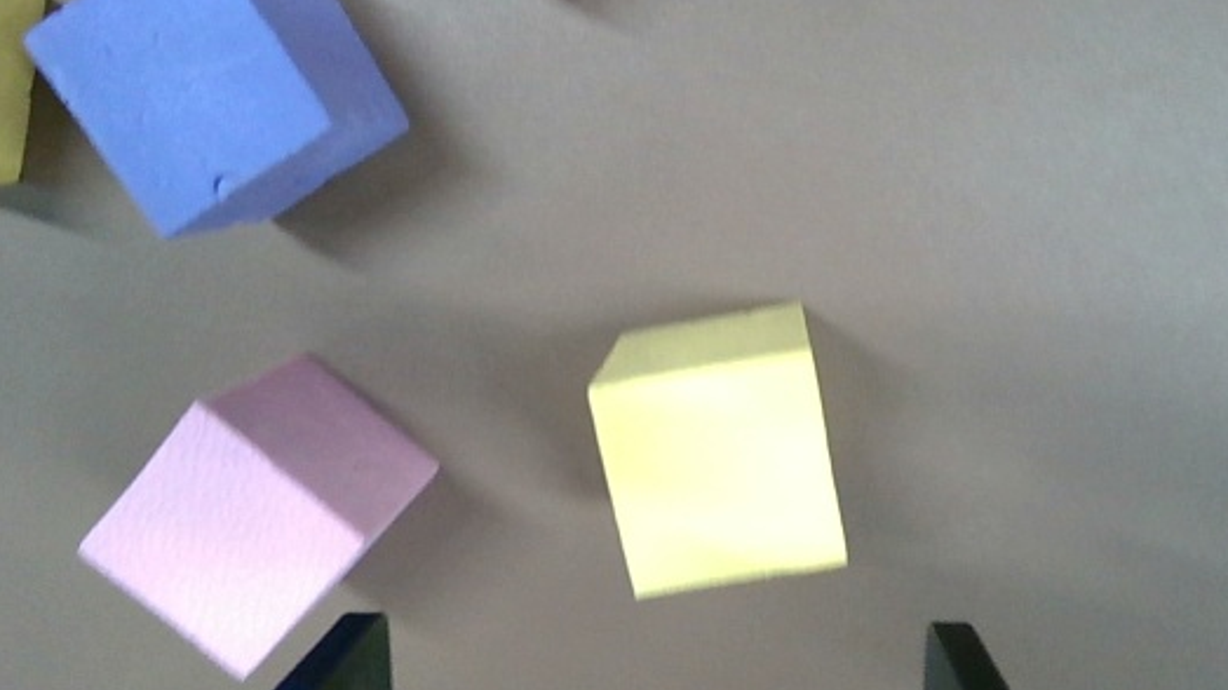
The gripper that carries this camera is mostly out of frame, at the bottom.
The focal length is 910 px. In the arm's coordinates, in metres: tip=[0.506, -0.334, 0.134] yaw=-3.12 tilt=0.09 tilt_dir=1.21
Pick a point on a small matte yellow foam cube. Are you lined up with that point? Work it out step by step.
Small matte yellow foam cube: at (705, 409)
Going straight down, the gripper lands at: (687, 511)
Error right in the image ~ 0.006 m
Error up in the image ~ 0.027 m
Image right, in the arm's axes = (cos(yaw), sin(yaw)) = (cos(-3.12), sin(-3.12)) = (-1.000, -0.022)
Image up, in the arm's axes = (-sin(yaw), cos(yaw)) = (0.022, -1.000)
Move = error right * image right + error up * image up = 0.006 * (-1.000, -0.022) + 0.027 * (0.022, -1.000) = (-0.005, -0.027) m
Target = tip + move = (0.506, -0.334) + (-0.005, -0.027) = (0.501, -0.361) m
Distance to move = sqrt((-0.005)**2 + (-0.027)**2) = 0.027 m
Lined up (within 0.02 m)? 0.027 >= 0.02, so no
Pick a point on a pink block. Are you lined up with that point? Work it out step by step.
Pink block: at (278, 479)
Going straight down, the gripper lands at: (687, 511)
Error right in the image ~ -0.111 m
Error up in the image ~ 0.006 m
Image right, in the arm's axes = (cos(yaw), sin(yaw)) = (cos(-3.12), sin(-3.12)) = (-1.000, -0.022)
Image up, in the arm's axes = (-sin(yaw), cos(yaw)) = (0.022, -1.000)
Move = error right * image right + error up * image up = -0.111 * (-1.000, -0.022) + 0.006 * (0.022, -1.000) = (0.111, -0.004) m
Target = tip + move = (0.506, -0.334) + (0.111, -0.004) = (0.617, -0.338) m
Distance to move = sqrt(0.111**2 + (-0.004)**2) = 0.111 m
Lined up (within 0.02 m)? 0.111 >= 0.02, so no
